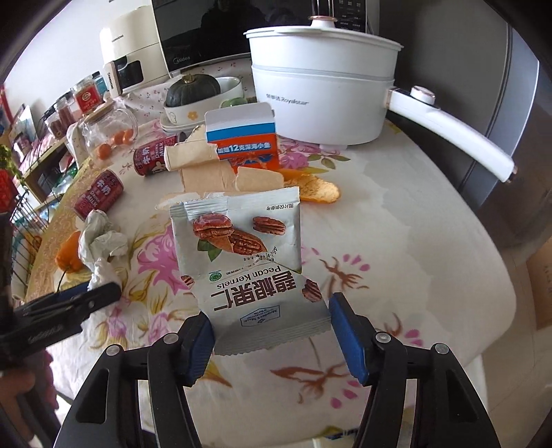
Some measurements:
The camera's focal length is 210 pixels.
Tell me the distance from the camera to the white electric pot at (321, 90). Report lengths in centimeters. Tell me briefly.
Looks like 20.2 cm.
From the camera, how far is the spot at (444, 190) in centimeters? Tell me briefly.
Close to 22.9 cm.
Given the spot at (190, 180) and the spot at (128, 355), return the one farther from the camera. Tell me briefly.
It would be the spot at (190, 180).
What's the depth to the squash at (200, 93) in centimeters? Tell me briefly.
That's 27.6 cm.
